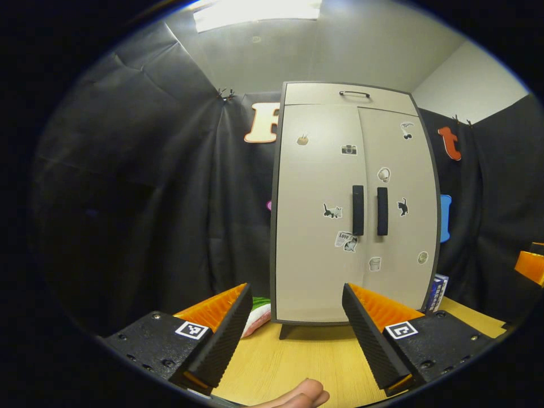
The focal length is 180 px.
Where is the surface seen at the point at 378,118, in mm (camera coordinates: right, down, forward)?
(334, -321, 451)

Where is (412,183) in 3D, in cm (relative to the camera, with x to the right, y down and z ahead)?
(40.5, -7.2, 40.6)

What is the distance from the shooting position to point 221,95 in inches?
37.58

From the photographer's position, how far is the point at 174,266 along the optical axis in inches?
24.75

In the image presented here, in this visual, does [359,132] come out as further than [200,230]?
No

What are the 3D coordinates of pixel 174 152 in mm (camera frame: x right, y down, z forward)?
(-415, -240, 651)

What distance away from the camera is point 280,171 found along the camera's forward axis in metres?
0.501

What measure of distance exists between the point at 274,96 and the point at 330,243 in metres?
1.020

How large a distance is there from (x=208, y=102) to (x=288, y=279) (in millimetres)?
1048

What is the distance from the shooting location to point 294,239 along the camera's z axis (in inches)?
18.46

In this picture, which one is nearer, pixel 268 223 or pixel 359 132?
pixel 359 132

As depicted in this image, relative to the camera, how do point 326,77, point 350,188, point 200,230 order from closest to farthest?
1. point 350,188
2. point 200,230
3. point 326,77

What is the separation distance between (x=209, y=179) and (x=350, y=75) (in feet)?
6.150

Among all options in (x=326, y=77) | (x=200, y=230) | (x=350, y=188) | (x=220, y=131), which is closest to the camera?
(x=350, y=188)

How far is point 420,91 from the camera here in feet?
3.510

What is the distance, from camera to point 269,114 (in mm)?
914

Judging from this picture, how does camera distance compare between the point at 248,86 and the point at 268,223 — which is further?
the point at 248,86

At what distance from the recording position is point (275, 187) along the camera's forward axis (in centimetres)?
50.1

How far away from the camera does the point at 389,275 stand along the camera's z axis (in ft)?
1.292

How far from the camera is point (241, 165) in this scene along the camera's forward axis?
931 mm

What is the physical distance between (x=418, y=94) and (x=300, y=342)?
8.244 feet

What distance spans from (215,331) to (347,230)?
43.3cm

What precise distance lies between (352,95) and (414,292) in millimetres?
793
